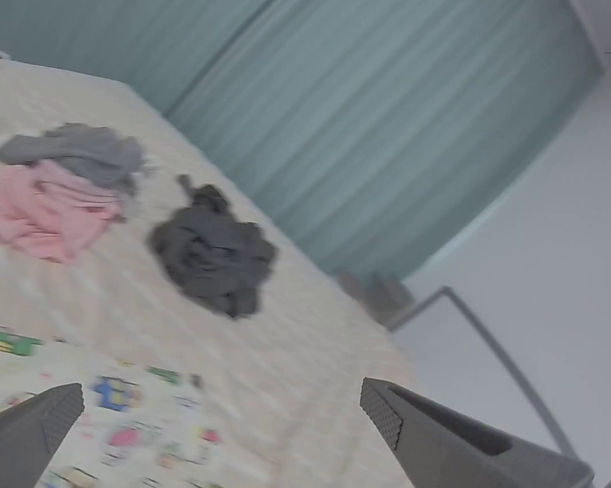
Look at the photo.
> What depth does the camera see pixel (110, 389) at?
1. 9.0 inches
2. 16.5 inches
1
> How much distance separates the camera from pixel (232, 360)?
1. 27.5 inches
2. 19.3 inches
2
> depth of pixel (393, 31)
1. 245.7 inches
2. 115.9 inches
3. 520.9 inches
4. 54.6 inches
4
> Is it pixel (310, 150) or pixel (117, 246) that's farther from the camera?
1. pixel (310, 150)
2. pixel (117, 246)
1
